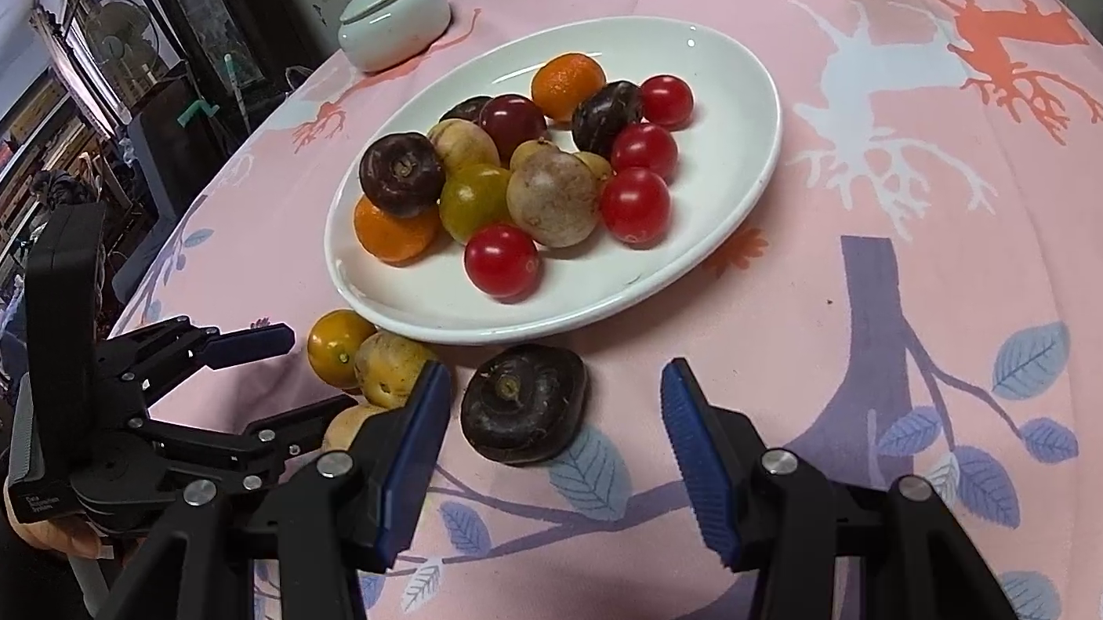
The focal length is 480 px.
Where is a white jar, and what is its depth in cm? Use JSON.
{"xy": [400, 14], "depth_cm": 46.5}
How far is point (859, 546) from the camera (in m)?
0.061
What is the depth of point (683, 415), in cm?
10.2
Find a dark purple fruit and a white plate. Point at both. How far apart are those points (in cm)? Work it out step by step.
Dark purple fruit: pixel (610, 110), depth ≈ 22.0 cm
White plate: pixel (727, 148), depth ≈ 22.5 cm
Difference in the image plane ≈ 6.2 cm
Depth difference = 22.5 - 22.0 = 0.5 cm
Straight-line distance = √(difference in the image plane² + depth difference²) = √(6.2² + 0.5²) = 6.2 cm
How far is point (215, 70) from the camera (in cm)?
136.3
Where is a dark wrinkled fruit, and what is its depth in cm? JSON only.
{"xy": [523, 403], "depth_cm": 16.1}
